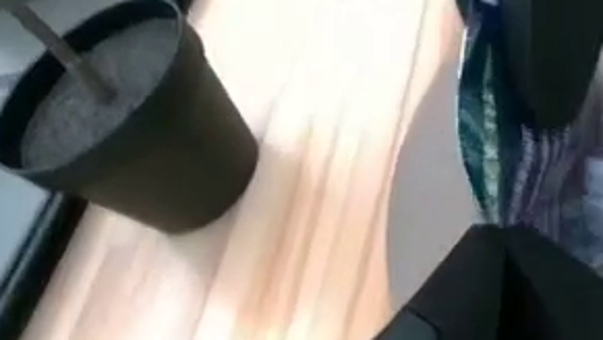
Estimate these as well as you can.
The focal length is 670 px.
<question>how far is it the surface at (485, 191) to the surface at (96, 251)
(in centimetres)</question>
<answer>38.7</answer>
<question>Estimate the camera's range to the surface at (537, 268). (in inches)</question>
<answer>3.3</answer>
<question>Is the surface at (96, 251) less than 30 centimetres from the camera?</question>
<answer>No</answer>
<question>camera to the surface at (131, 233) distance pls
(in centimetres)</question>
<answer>44.9</answer>
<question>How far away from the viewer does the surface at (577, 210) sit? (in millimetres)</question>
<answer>109</answer>
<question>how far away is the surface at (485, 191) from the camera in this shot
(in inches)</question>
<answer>4.1</answer>
